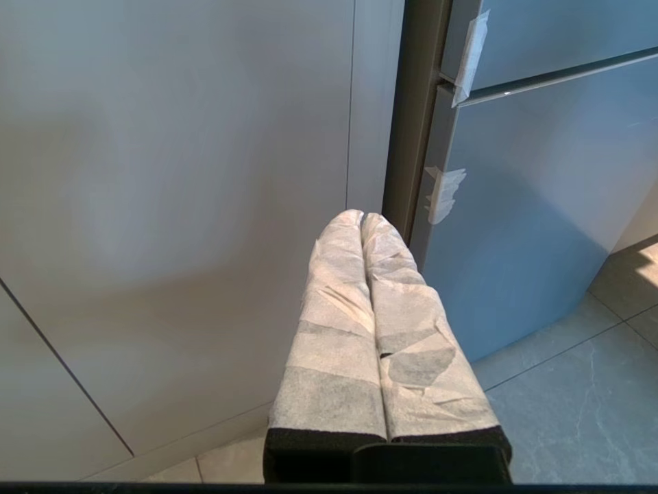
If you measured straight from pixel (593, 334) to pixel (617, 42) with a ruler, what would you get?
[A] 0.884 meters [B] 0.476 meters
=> [A]
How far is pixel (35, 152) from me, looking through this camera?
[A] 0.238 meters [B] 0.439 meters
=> [B]
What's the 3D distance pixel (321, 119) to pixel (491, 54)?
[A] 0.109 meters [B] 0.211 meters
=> [B]
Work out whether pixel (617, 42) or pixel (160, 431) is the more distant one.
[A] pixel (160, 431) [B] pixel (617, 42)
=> [A]
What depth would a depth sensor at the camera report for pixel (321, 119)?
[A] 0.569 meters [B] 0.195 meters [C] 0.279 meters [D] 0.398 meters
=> [A]
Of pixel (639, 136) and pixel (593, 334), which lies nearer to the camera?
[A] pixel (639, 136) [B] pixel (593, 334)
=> [A]
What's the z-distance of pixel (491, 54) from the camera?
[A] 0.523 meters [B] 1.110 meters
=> [A]
